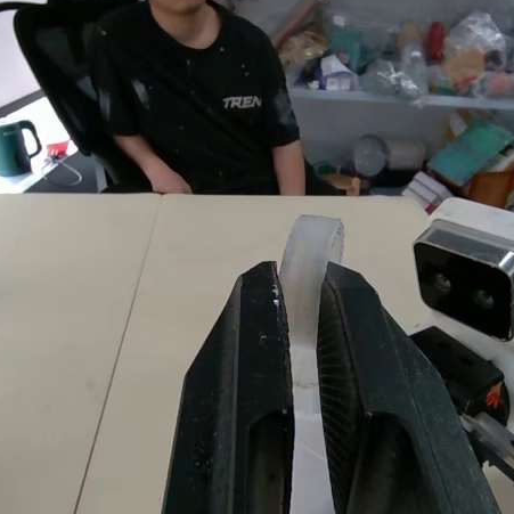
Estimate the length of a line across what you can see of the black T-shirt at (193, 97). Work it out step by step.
Physical size ≈ 38.7 cm
Endpoints: (99, 99), (287, 96)
Size in pixels = √((287 − 99)² + (99 − 96)²) = 188 px
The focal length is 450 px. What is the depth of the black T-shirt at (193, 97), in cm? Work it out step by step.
Depth = focal length × physical size / size in pixels = 450 × 38.7 / 188 = 92.6 cm
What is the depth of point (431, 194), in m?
1.524
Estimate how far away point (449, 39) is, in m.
1.486
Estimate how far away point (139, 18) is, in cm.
87.3
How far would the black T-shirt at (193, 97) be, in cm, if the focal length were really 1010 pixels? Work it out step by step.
Depth = focal length × physical size / size in pixels = 1010 × 38.7 / 188 = 207.9 cm
